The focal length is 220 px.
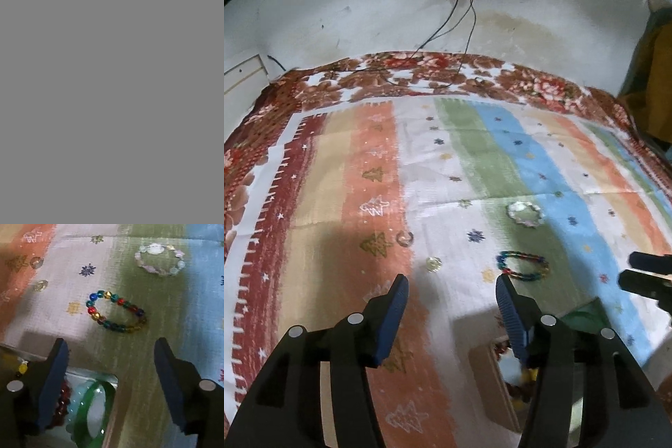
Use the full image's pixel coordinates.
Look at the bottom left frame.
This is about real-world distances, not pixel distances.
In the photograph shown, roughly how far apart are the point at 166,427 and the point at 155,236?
0.830ft

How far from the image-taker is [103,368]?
0.248 metres

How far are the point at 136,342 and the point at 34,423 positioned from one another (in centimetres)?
18.7

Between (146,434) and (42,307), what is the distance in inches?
8.18

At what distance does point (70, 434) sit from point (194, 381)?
183 millimetres

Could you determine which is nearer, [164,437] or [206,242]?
[164,437]

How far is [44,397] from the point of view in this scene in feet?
0.277

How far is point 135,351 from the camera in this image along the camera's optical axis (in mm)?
245

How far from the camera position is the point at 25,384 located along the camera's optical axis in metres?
0.085

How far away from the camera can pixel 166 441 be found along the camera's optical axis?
202 millimetres

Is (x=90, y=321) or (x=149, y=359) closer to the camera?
(x=149, y=359)

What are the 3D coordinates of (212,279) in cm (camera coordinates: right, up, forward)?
(12.8, 6.6, 24.8)

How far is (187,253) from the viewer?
10.57 inches

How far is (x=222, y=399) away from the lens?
7.4 cm

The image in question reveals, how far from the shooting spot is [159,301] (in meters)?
0.258

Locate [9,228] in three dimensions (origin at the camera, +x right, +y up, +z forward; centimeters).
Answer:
(-21.6, 21.4, 37.8)

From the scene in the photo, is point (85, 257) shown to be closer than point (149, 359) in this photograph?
No

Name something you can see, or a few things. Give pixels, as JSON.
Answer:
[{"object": "multicoloured bead bracelet", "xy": [117, 312]}, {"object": "green bangle", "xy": [96, 417]}, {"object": "pale shell bracelet", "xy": [160, 260]}, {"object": "dark red bead bracelet", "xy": [61, 403]}]
